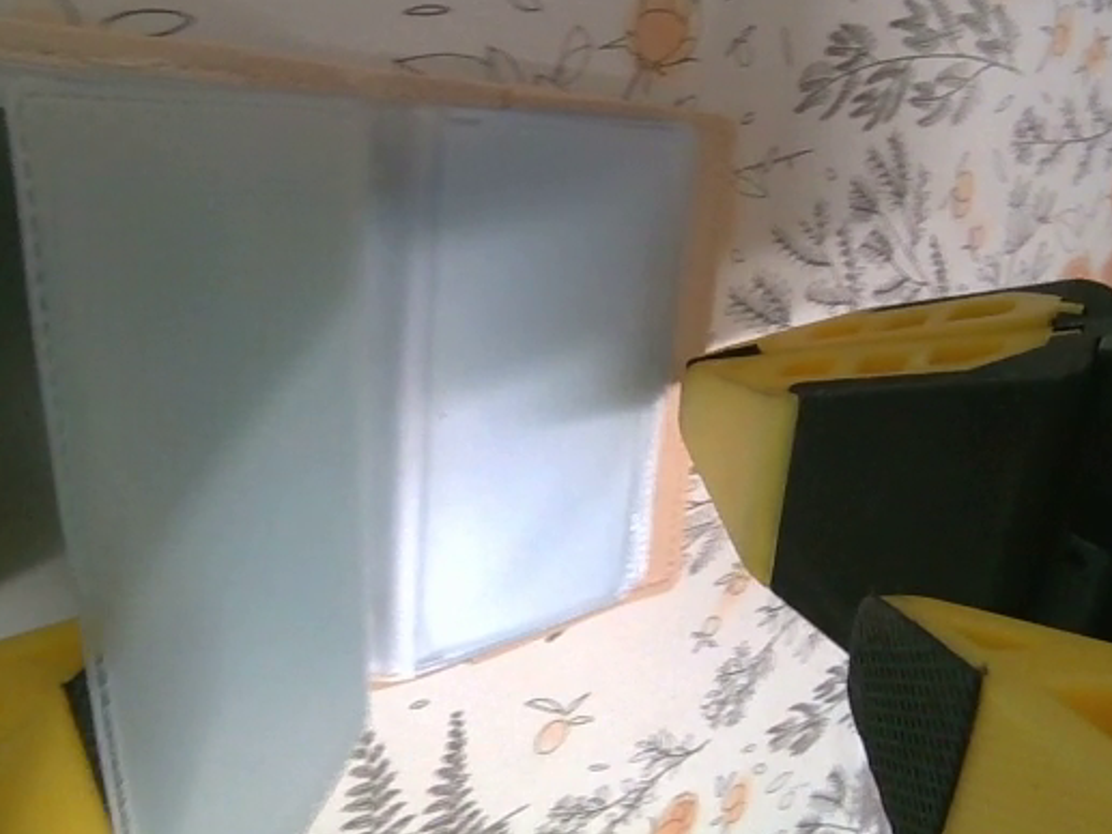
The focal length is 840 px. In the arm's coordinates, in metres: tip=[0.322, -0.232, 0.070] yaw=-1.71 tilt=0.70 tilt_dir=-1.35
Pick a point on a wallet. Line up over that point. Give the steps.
Wallet: pixel (353, 336)
Where the gripper would land: (367, 529)
Gap right in the picture ≈ 0.002 m
Gap up in the picture ≈ 0.028 m
Picture right, in the arm's axes = (cos(yaw), sin(yaw)) = (cos(-1.71), sin(-1.71)) = (-0.139, -0.990)
Picture up, in the arm's axes = (-sin(yaw), cos(yaw)) = (0.990, -0.139)
Move = gap right × picture right + gap up × picture up = 0.002 × (-0.139, -0.990) + 0.028 × (0.990, -0.139) = (0.027, -0.006) m
New position = tip + move = (0.322, -0.232) + (0.027, -0.006) = (0.349, -0.238) m
Length of the move = √(0.027² + (-0.006)²) = 0.028 m
Lined up before moving (within 0.02 m)? 0.028 ≥ 0.02, so no
